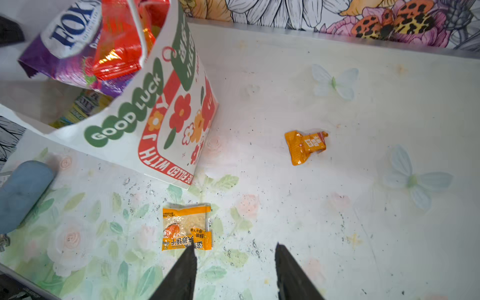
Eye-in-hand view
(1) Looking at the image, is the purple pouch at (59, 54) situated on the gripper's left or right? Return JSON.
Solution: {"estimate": "left"}
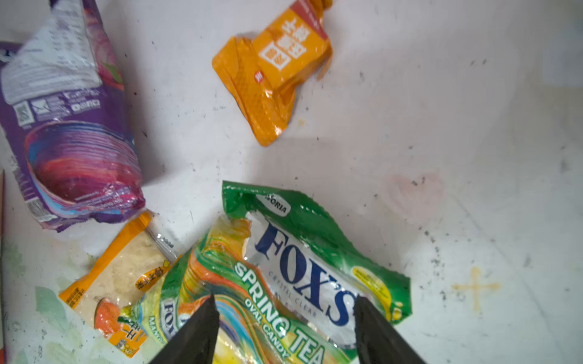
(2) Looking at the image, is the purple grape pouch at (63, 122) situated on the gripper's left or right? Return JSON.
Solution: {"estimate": "left"}
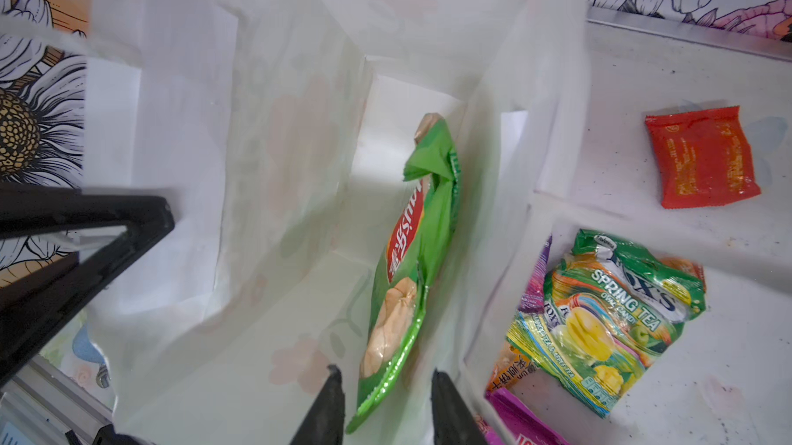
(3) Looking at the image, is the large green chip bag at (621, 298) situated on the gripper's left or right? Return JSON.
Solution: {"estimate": "right"}
